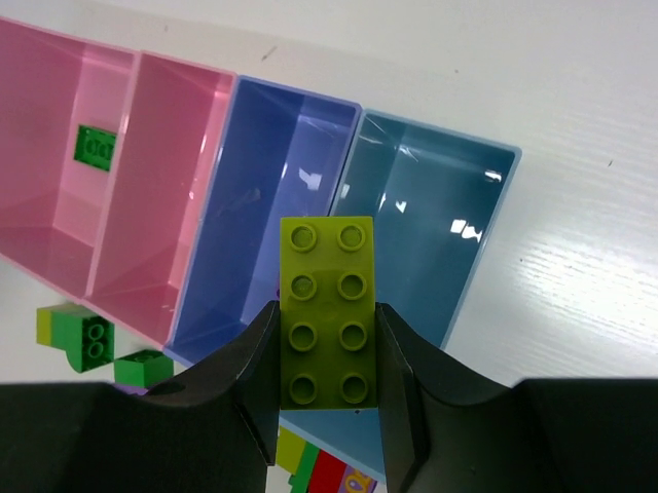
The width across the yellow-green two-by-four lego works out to 3.0 cm.
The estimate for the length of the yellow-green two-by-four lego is 6.2 cm.
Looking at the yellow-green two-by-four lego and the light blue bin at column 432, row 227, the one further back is the light blue bin.
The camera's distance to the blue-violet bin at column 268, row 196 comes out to 28.0 cm.
